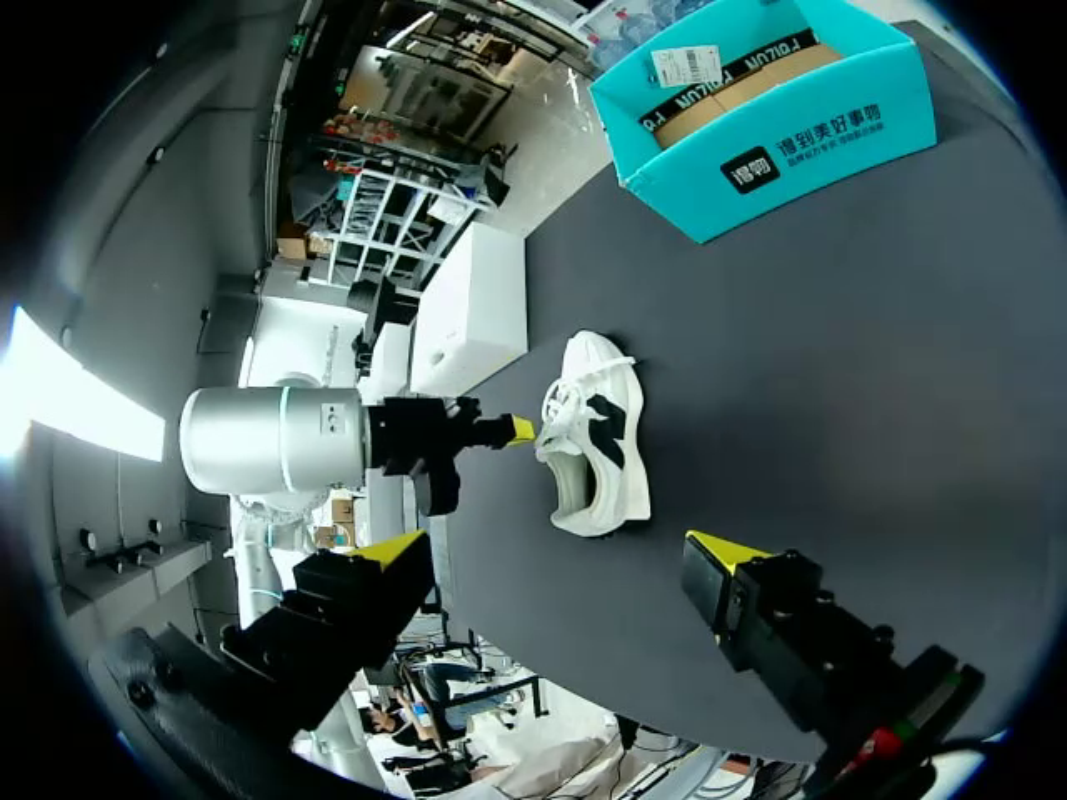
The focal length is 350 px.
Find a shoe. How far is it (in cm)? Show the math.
Pixel: (591, 409)
Edges: (583, 332), (596, 535)
Size in pixels = sqrt((596 - 583)^2 + (535 - 332)^2) = 203 px
True size: about 27.9 cm
Depth = focal length * true size / size in pixels = 350 * 27.9 / 203 = 48.1 cm
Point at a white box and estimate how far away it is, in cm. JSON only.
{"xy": [472, 307], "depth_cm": 63.3}
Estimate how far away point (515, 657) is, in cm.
64.4
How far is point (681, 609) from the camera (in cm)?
37.1
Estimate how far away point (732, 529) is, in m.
0.34
